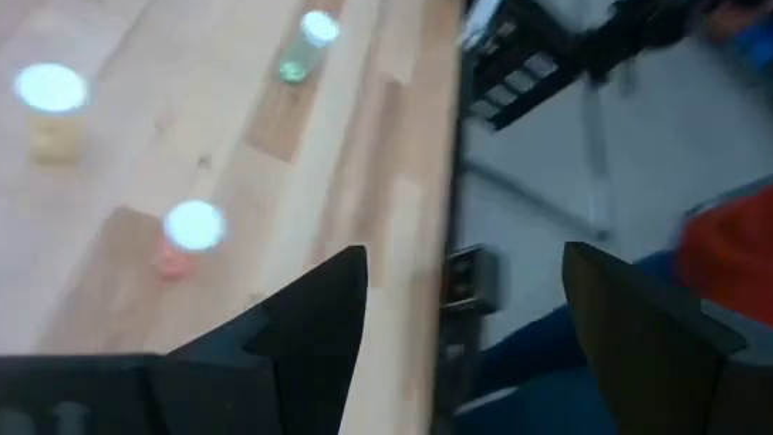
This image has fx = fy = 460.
If the column index for the white cap at column 51, row 88 were accidentally copied from the small medicine bottle at column 193, row 221, would it be too small or too large, with columns numbered left to right?
A. too large B. too small
A. too large

Which direction in the camera image, right or left, would you advise sending the gripper so it ends up nearer the white cap at column 51, row 88?
A. left B. right
A. left

Should the gripper head right in the camera's view if it wants to get sideways closer to the small medicine bottle at column 193, row 221?
A. no B. yes
A. no

